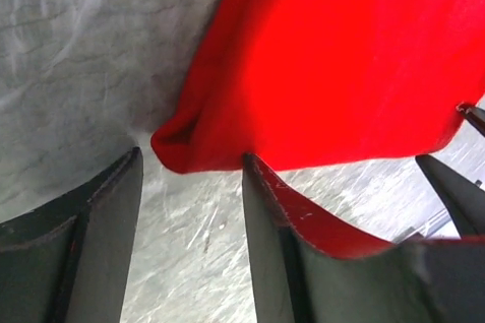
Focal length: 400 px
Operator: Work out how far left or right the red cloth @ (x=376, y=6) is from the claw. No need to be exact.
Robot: 75 mm to the right.
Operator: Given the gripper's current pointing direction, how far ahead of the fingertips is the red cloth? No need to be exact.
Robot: 57 mm.
